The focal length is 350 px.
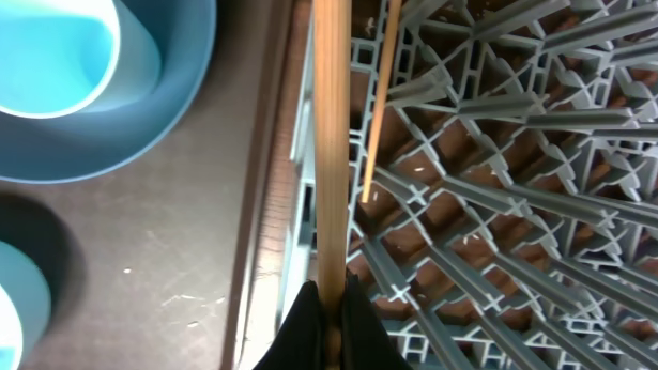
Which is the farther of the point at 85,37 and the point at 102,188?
the point at 102,188

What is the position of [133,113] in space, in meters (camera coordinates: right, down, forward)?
(-0.133, -0.048, 0.232)

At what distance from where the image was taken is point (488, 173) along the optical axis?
27.1 cm

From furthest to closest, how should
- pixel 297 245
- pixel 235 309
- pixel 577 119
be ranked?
pixel 235 309
pixel 577 119
pixel 297 245

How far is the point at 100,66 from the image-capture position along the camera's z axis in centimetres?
22.8

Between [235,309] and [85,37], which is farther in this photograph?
[235,309]

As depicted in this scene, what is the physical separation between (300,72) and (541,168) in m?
0.19

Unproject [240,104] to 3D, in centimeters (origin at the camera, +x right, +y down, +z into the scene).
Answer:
(-6.4, -5.8, 24.7)

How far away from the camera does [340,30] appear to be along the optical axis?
0.207 ft

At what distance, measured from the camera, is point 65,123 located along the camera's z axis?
0.23 m

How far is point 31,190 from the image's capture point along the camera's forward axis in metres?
0.24

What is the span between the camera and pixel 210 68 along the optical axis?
24.1cm

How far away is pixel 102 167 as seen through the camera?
19.9 centimetres

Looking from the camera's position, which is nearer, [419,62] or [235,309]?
[419,62]

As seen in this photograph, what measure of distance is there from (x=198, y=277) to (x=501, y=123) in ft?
0.83

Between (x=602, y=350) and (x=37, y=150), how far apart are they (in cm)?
44.7

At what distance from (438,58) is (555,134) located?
10.9 cm

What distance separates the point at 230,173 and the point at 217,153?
0.02 m

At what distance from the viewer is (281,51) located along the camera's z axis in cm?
24.4

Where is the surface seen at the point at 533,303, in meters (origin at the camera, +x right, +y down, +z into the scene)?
(0.158, 0.091, 0.270)

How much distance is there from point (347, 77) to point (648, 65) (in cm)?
29.7

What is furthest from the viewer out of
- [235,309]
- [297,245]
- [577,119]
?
[235,309]

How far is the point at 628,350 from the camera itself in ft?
0.87
